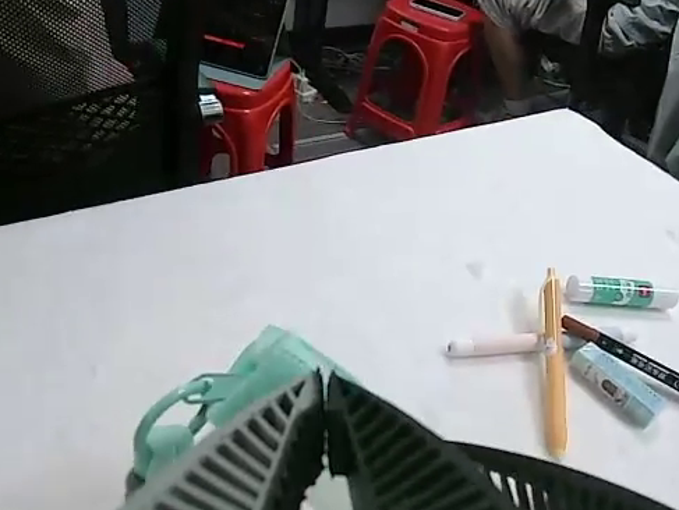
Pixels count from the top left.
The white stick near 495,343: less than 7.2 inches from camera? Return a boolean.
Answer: false
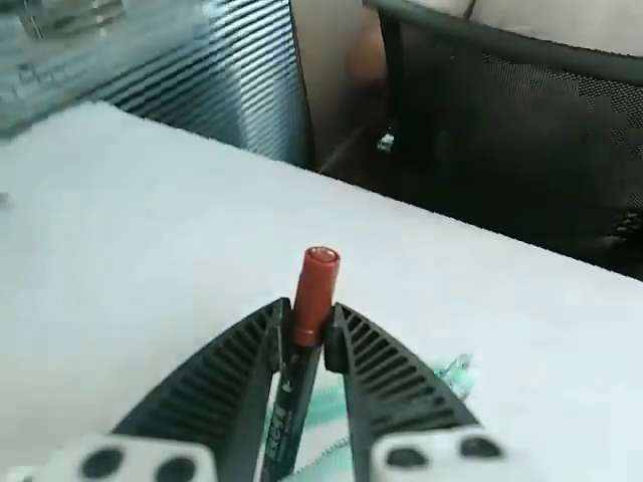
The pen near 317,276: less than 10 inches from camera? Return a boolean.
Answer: true
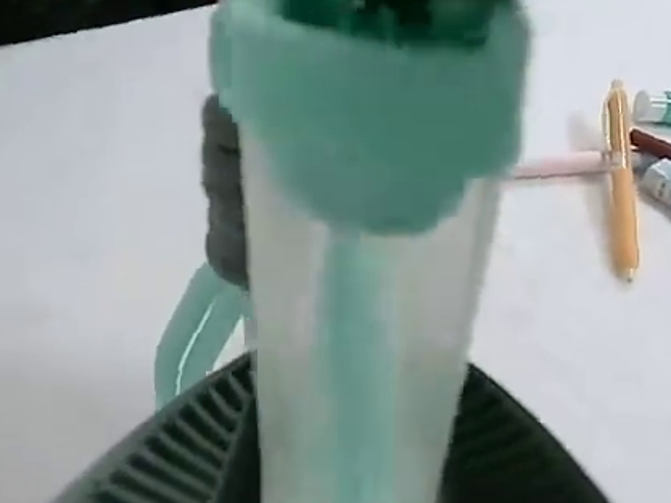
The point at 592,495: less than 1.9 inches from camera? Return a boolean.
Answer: false
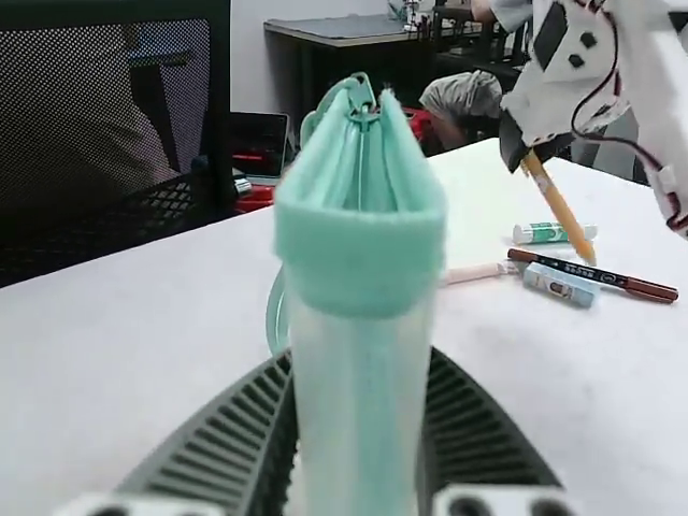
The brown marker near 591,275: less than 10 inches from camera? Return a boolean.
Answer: false
